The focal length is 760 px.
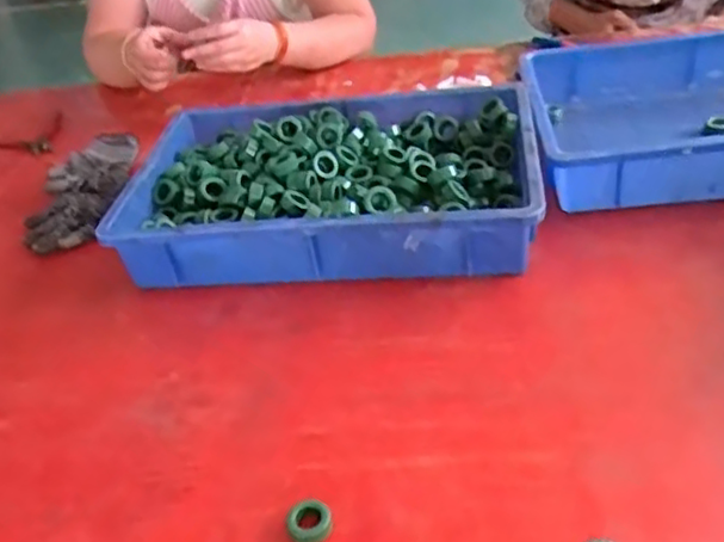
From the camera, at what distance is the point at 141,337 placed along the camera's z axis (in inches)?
29.05

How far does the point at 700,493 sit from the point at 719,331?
0.176 m

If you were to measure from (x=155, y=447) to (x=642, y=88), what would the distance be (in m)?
0.741

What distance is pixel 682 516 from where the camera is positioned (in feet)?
1.634

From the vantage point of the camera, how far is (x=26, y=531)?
1.816 feet

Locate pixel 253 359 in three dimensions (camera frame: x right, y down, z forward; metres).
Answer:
(-0.099, 0.081, 0.690)

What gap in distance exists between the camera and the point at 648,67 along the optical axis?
3.170 ft

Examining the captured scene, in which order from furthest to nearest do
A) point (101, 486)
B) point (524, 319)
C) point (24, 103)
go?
point (24, 103)
point (524, 319)
point (101, 486)

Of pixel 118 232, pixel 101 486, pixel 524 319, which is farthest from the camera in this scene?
pixel 118 232

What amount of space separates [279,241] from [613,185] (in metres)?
0.340

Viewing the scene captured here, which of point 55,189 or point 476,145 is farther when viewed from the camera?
point 55,189

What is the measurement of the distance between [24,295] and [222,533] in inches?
16.82

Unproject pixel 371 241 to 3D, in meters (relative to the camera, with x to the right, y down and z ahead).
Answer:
(0.009, -0.028, 0.717)

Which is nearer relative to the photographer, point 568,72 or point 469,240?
point 469,240

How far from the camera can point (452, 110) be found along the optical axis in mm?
912

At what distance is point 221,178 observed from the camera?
835mm

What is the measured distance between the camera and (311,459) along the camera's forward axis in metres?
0.579

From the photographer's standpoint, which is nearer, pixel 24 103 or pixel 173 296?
pixel 173 296

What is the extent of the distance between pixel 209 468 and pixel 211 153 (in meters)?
0.422

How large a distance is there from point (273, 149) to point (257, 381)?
0.963ft

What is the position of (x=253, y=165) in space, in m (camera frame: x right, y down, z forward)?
(-0.121, -0.117, 0.842)

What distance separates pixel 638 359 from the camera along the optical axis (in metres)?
0.617

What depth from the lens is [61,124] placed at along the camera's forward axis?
1164mm
